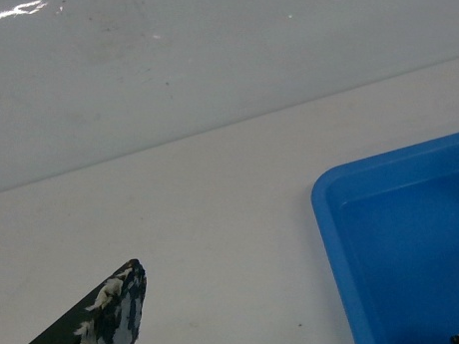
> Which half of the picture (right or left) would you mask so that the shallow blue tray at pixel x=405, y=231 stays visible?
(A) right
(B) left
B
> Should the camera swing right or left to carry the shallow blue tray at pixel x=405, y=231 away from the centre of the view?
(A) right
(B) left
B
